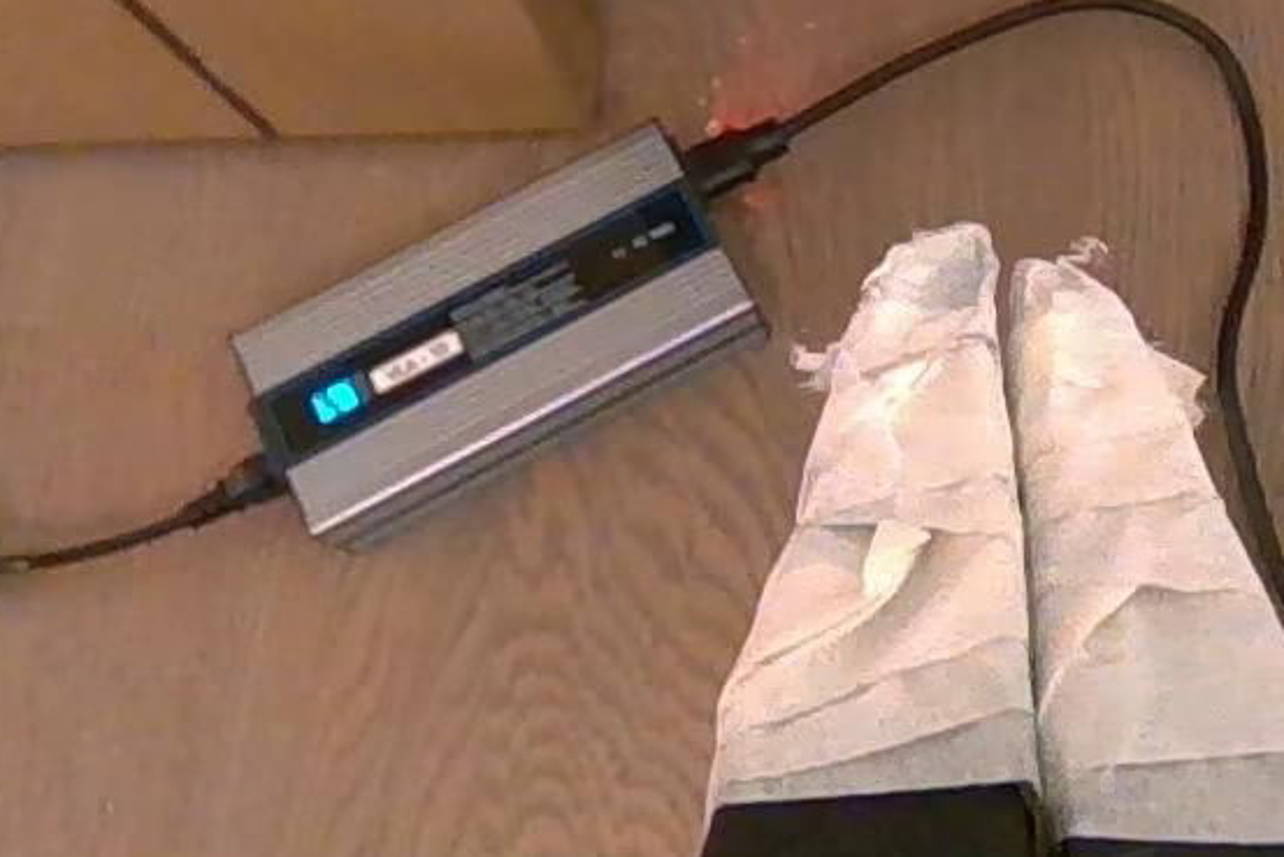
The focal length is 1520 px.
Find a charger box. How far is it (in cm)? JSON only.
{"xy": [502, 335], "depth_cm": 68.7}
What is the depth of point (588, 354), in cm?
68.2
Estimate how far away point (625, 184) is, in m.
0.701
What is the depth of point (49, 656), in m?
0.718
